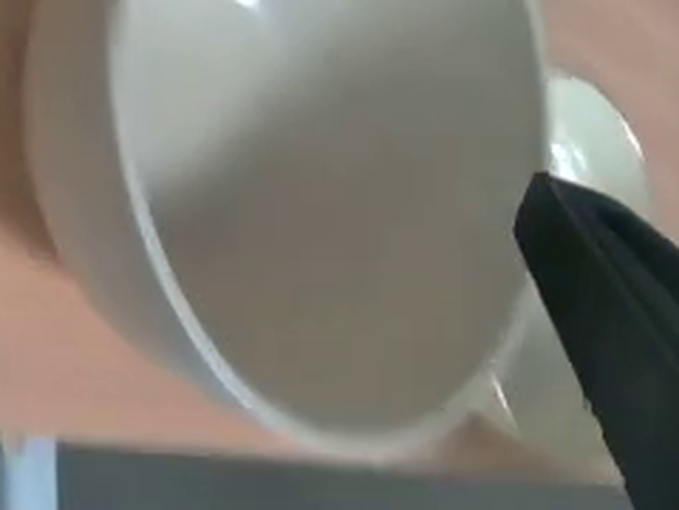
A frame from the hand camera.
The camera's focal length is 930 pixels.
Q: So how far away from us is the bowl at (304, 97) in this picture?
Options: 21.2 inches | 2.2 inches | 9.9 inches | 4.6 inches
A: 9.9 inches
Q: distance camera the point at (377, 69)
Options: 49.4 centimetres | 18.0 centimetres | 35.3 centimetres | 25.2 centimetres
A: 25.2 centimetres
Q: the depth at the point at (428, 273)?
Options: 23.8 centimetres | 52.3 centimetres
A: 23.8 centimetres
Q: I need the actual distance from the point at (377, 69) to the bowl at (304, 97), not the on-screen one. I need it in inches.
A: 0.8 inches
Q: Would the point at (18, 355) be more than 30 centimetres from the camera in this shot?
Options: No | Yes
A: No
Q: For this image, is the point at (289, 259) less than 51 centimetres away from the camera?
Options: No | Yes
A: Yes
